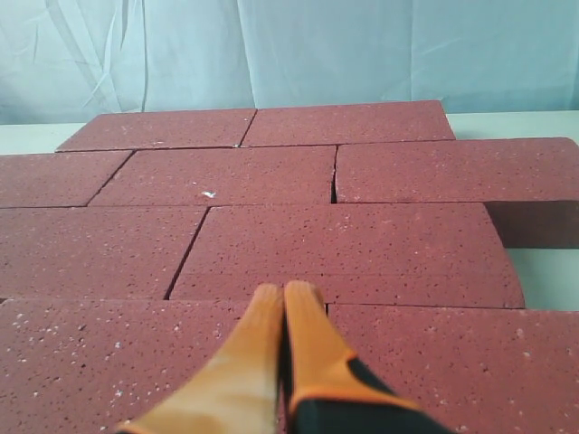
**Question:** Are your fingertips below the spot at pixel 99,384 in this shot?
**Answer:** no

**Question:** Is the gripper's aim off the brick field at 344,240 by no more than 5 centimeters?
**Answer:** no

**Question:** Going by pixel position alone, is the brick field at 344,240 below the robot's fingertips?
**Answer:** no

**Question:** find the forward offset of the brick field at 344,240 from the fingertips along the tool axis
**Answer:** 0.212 meters

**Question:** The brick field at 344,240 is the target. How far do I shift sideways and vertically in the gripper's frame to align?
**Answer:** right: 0.047 meters, then down: 0.080 meters

